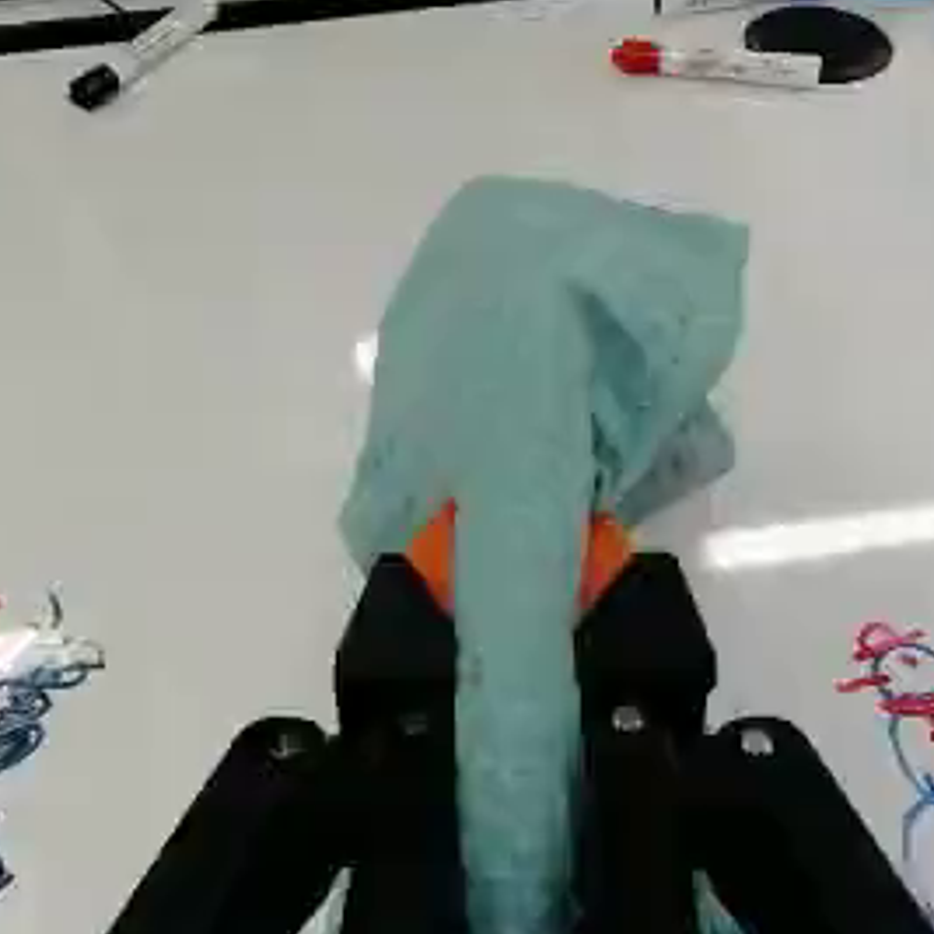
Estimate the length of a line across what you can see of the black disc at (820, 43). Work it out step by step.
Physical span ~ 8.8 cm
Endpoints: (746, 43), (890, 43)
Span in the image = 890 - 746 = 144 px
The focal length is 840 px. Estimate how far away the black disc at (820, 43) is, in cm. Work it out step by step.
Distance = focal length * physical span / span in the image = 840 * 8.8 / 144 = 51.3 cm
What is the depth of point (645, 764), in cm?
12.3
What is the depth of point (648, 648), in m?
0.123
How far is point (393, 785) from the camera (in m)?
0.118
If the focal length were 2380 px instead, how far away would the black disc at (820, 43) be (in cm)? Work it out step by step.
Distance = focal length * physical span / span in the image = 2380 * 8.8 / 144 = 145.4 cm
